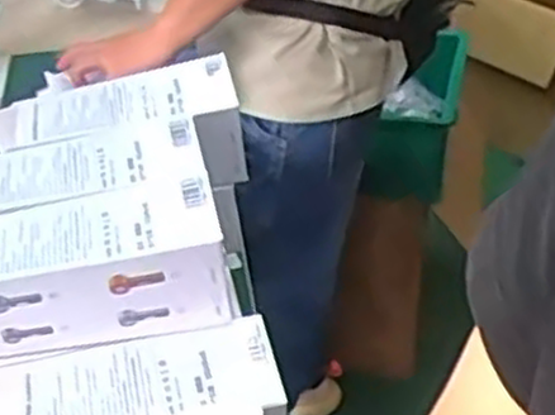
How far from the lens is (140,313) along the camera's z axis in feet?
1.868

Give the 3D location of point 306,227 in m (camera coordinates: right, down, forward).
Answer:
(0.041, 0.029, 1.406)

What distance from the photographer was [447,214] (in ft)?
7.848

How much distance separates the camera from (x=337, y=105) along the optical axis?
1203 mm

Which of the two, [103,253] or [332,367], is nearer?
[103,253]

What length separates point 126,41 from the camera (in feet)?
3.517

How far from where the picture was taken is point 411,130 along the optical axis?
1519 mm

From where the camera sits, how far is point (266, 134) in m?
1.188

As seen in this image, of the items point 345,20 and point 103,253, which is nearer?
point 103,253

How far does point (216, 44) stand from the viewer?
3.883 feet

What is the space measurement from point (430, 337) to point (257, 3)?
94.6cm

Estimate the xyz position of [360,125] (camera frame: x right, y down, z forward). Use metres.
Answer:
(0.114, -0.112, 1.347)

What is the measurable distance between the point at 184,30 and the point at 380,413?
103.6 cm

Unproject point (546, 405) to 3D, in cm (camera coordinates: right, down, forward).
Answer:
(8.6, 6.4, 31.5)

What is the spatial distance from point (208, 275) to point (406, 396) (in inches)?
54.58

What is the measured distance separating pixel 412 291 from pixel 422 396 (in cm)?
23.8

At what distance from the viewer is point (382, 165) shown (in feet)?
4.877

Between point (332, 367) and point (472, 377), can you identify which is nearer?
point (472, 377)

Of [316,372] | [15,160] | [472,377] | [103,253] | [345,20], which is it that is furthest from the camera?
[316,372]

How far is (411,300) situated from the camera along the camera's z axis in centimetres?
179.2

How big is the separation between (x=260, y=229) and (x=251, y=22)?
0.987 ft

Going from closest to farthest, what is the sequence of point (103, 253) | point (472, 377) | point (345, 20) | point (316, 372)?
1. point (472, 377)
2. point (103, 253)
3. point (345, 20)
4. point (316, 372)

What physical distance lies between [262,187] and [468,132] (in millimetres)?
1180
